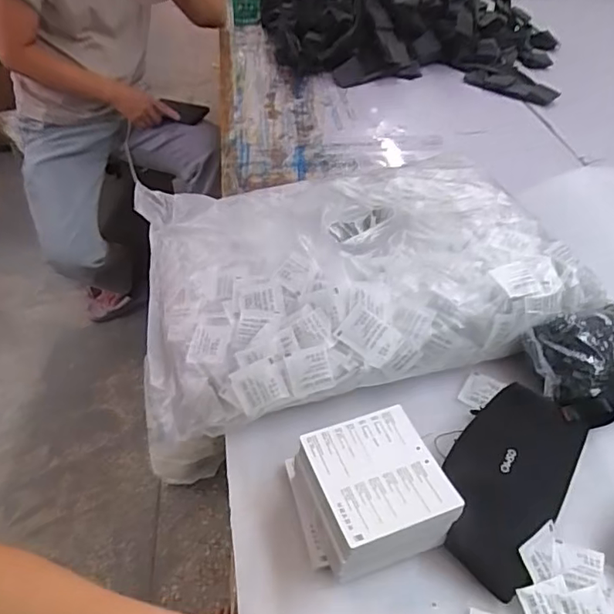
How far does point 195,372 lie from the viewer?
50.6cm

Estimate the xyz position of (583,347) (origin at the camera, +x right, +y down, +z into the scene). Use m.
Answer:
(0.260, 0.038, 0.505)

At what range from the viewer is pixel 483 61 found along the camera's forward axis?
123.6 cm

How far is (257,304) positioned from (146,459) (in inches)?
39.53

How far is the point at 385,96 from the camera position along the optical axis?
123.2 centimetres

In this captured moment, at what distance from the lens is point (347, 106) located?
1137 mm

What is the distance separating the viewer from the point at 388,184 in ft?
2.288

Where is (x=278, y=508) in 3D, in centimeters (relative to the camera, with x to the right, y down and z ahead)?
(-2.4, 17.1, 44.7)

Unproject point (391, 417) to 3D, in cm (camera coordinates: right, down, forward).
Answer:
(6.9, 9.1, 43.7)

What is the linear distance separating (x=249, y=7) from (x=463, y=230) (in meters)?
0.958

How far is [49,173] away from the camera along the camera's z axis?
130.2cm

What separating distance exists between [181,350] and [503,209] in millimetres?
393

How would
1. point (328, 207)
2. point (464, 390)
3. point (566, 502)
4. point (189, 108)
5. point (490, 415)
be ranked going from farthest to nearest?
point (189, 108), point (328, 207), point (464, 390), point (490, 415), point (566, 502)

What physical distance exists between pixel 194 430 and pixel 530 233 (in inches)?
16.20

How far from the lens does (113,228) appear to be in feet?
5.931

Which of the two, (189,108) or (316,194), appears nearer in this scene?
(316,194)

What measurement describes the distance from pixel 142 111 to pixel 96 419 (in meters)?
0.799

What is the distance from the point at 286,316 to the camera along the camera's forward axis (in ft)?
1.658

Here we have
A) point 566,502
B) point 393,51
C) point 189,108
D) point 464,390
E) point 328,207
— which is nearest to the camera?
point 566,502

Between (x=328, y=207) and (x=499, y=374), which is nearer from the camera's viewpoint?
(x=499, y=374)

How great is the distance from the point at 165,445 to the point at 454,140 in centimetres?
91.0

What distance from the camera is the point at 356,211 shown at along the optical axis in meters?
0.623

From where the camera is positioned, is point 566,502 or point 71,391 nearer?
point 566,502
